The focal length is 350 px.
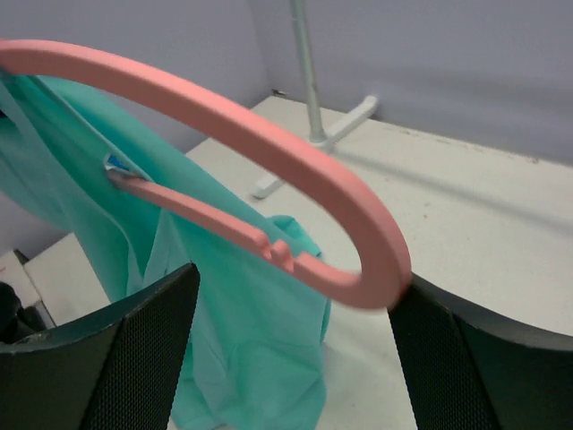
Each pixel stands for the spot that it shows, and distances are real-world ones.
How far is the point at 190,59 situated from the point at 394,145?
51.2 cm

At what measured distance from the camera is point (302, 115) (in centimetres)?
86.1

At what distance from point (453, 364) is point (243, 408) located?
332 millimetres

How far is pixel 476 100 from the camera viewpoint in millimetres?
638

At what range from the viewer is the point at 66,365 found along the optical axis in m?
0.065

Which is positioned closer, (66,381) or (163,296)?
(66,381)

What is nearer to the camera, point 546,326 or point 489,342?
point 489,342

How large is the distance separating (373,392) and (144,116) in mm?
724

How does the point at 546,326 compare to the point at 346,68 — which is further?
the point at 346,68

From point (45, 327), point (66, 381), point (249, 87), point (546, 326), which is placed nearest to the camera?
point (66, 381)

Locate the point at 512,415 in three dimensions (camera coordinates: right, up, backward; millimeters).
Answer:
(40, -36, -64)

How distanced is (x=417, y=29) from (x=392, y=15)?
0.183ft

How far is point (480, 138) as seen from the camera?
0.668 metres

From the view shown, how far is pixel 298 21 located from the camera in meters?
0.552

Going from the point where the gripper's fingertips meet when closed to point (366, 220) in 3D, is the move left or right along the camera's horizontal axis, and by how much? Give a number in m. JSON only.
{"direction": "right", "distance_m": 0.024}

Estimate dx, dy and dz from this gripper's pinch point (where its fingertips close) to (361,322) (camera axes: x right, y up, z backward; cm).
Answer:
(8.7, -11.1, -29.8)

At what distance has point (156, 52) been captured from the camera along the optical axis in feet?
2.490

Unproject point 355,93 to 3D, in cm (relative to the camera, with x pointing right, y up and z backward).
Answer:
(14.6, 29.7, -82.3)

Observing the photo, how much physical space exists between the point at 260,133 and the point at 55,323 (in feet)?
2.005

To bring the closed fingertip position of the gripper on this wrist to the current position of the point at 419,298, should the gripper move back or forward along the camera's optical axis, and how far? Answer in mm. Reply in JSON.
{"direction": "back", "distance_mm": 38}

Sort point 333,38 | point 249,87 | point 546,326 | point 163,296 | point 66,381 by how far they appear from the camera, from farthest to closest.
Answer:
point 249,87 > point 333,38 > point 546,326 > point 163,296 > point 66,381

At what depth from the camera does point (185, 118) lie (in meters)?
0.114

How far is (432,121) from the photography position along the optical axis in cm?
72.6

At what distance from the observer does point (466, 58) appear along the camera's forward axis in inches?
23.89

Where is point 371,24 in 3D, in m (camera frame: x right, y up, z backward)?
(0.153, 0.388, -0.692)

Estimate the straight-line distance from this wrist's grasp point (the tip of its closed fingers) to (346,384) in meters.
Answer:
0.306

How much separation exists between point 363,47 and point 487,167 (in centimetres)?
36.0
